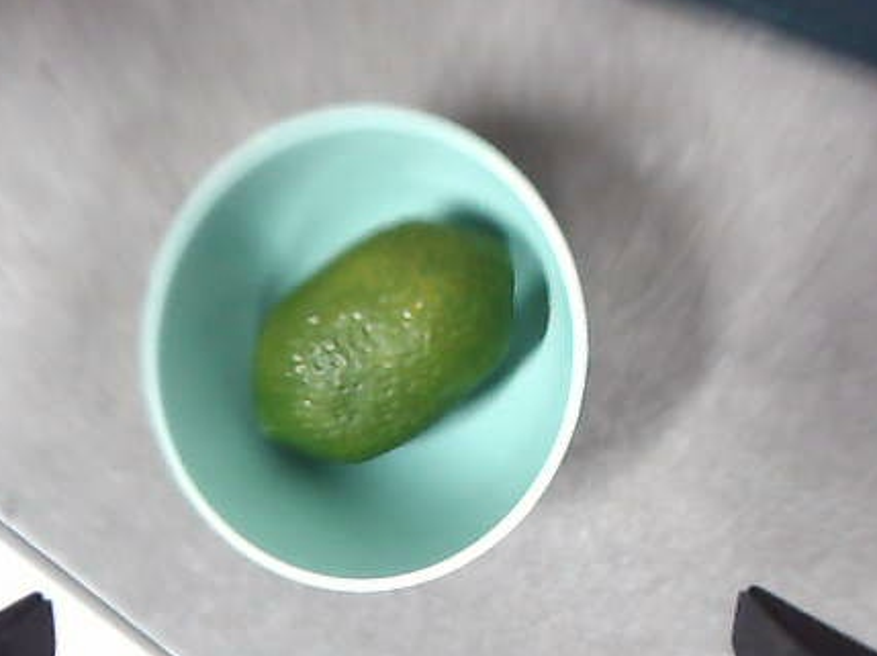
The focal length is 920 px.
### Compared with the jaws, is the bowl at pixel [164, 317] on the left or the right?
Left.

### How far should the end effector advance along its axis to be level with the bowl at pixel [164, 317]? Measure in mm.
151 mm.

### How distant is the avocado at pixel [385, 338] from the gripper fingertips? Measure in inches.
4.9 in.

